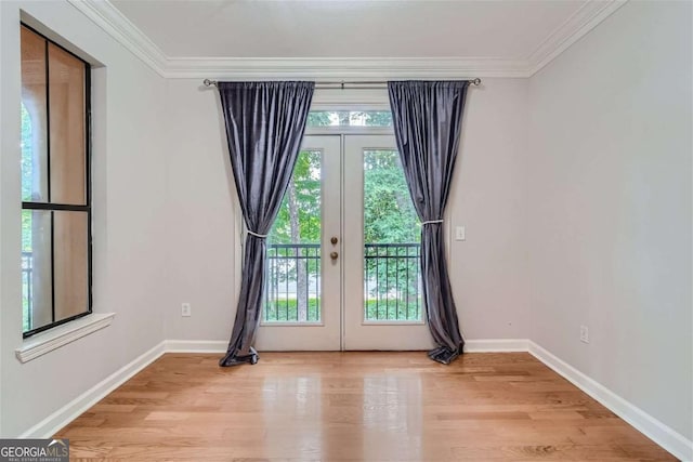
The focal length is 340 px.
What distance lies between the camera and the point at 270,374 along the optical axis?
263 centimetres

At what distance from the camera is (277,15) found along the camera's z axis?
7.61 feet

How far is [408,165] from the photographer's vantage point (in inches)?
117

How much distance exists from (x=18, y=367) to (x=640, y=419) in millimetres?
3321

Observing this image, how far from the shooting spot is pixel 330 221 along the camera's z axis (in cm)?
310

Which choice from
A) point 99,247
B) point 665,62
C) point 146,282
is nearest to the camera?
point 665,62

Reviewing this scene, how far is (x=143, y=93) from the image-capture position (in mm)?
2715

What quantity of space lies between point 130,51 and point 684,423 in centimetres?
413

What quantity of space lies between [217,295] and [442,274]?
6.61ft

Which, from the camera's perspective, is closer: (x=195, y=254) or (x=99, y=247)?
(x=99, y=247)

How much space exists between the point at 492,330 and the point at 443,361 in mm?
591

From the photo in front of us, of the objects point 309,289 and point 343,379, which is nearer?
point 343,379

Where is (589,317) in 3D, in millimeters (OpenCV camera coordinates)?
(1666, 594, 2326)

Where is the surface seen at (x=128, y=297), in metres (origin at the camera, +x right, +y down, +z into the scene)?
(-1.64, 0.50, 2.55)

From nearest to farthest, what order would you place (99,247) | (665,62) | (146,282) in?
1. (665,62)
2. (99,247)
3. (146,282)

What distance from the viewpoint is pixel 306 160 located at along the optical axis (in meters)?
3.08

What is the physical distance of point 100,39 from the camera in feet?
7.43

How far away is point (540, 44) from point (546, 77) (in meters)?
0.26

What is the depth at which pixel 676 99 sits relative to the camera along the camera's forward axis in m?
1.72

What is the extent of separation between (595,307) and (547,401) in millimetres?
702

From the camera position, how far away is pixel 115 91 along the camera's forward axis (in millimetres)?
2416

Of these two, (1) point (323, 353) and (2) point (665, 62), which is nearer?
(2) point (665, 62)

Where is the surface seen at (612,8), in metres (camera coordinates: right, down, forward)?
(1.64, -1.38, 2.10)
